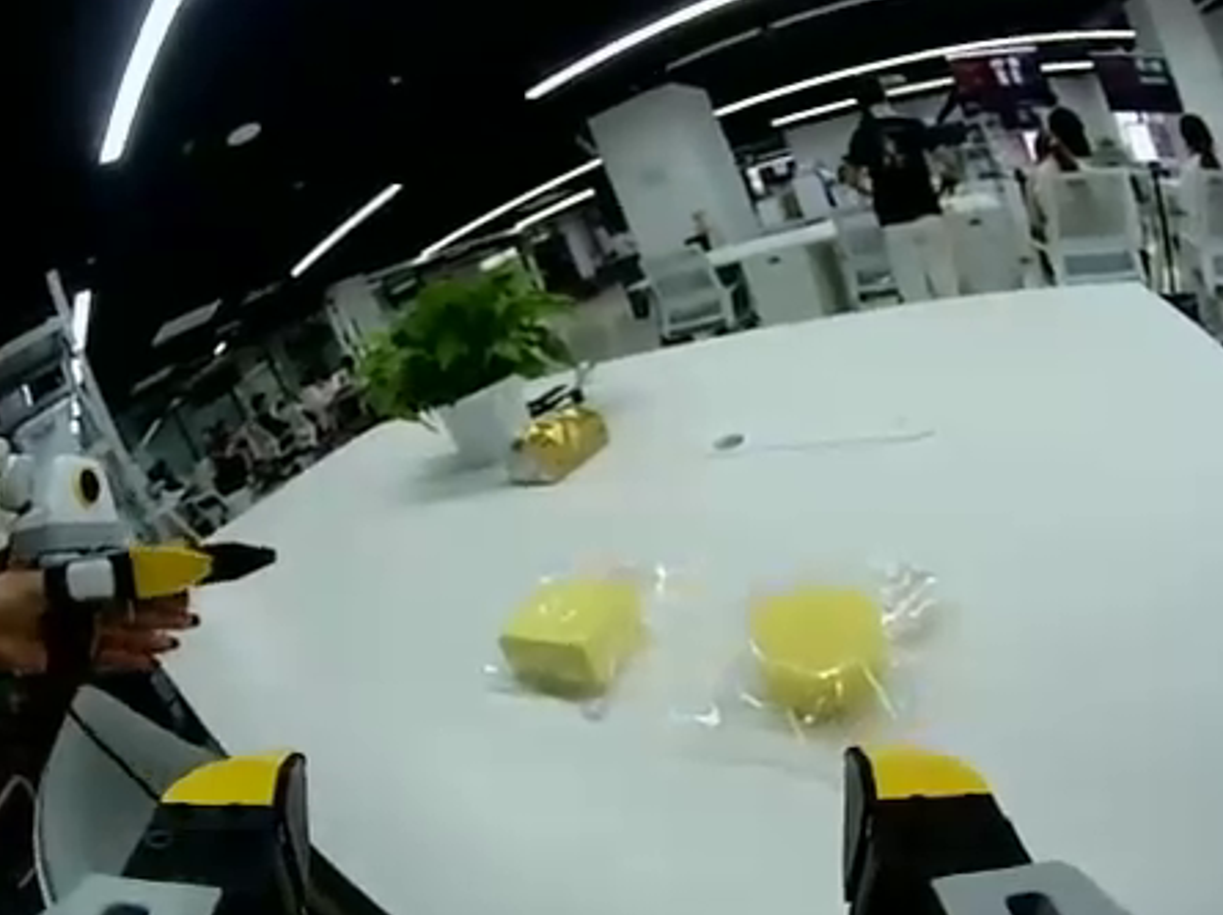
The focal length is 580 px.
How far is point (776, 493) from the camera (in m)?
0.541
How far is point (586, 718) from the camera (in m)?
0.371
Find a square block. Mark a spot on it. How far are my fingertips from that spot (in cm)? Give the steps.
Where the fingertips would meet: pixel (621, 742), depth ~ 12.8 cm
Square block: pixel (575, 633), depth ~ 39.1 cm
Ahead = object depth - fingertip depth = 39.1 - 12.8 = 26.3 cm
Right of the fingertips ~ -0.9 cm
Down from the fingertips ~ 3.2 cm
Straight-line distance = sqrt(ahead**2 + right**2 + down**2) = sqrt(26.3**2 + (-0.9)**2 + 3.2**2) = 26.5 cm
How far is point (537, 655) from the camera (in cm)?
40.7
